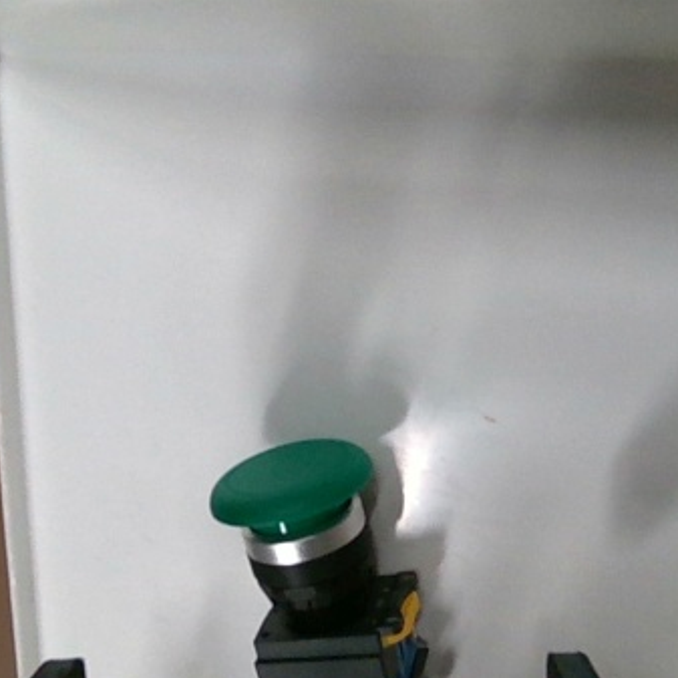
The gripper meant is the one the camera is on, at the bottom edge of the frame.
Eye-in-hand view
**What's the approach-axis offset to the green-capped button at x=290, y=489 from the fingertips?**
Roughly 3.4 centimeters.

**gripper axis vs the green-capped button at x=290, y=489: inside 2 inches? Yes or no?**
Yes.

